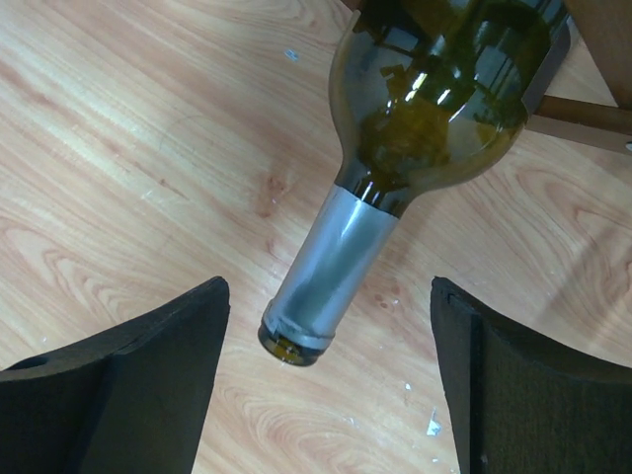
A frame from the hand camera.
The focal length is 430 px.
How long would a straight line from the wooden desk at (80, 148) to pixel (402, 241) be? about 205 millimeters
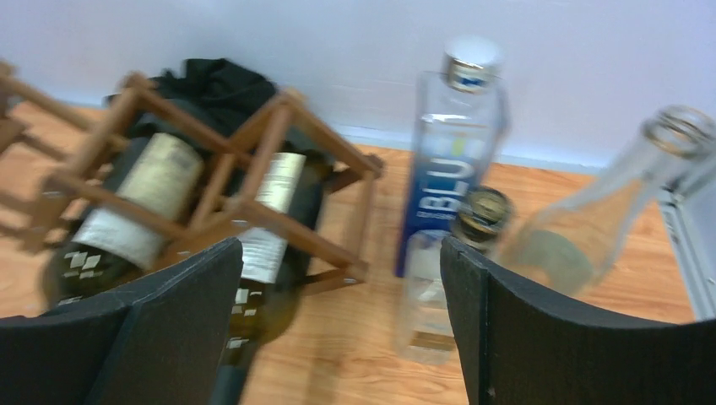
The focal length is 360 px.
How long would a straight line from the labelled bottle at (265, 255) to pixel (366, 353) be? about 208 millimeters
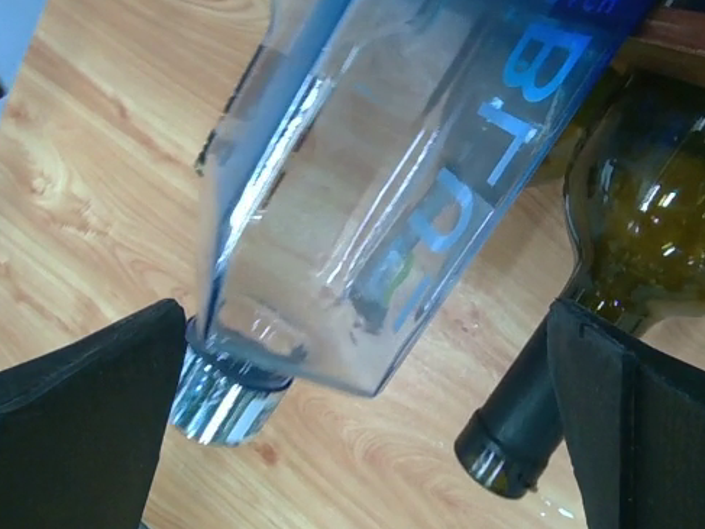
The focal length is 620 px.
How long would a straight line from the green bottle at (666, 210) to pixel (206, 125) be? about 344 millimeters
